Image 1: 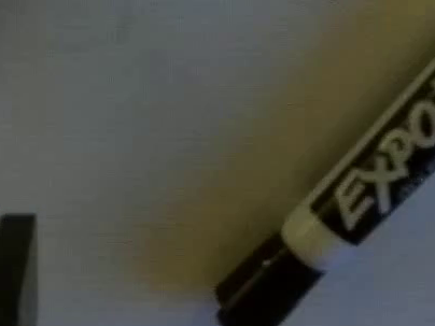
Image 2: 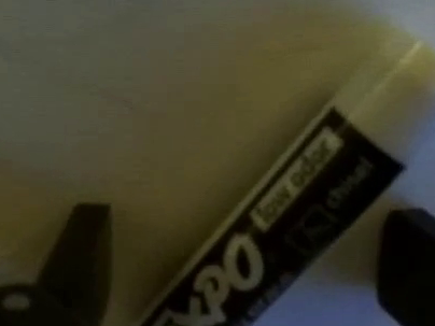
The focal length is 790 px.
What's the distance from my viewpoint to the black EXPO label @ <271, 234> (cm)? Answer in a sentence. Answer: The camera's distance to the black EXPO label @ <271, 234> comes out to 14.7 cm.
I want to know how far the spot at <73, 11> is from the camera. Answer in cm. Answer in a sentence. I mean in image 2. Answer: Looking through the camera, the spot at <73, 11> is about 14.0 cm away.
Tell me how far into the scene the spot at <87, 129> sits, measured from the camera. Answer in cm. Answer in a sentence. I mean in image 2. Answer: The distance from the camera to the spot at <87, 129> is 15.0 cm.
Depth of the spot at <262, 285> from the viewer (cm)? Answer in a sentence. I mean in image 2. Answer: The estimated depth of the spot at <262, 285> from the camera is 15.0 cm.
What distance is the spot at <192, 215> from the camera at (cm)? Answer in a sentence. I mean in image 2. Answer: From where the picture was taken, the spot at <192, 215> is about 16.1 cm away.
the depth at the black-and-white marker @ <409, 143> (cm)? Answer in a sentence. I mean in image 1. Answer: The photo places the black-and-white marker @ <409, 143> at a depth of 18.4 cm.
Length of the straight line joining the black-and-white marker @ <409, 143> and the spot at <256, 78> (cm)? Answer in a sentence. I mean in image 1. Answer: The Euclidean distance from the black-and-white marker @ <409, 143> to the spot at <256, 78> measures 3.7 cm.
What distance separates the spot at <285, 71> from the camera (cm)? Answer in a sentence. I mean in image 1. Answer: The distance between the lens and the spot at <285, 71> is 18.9 cm.
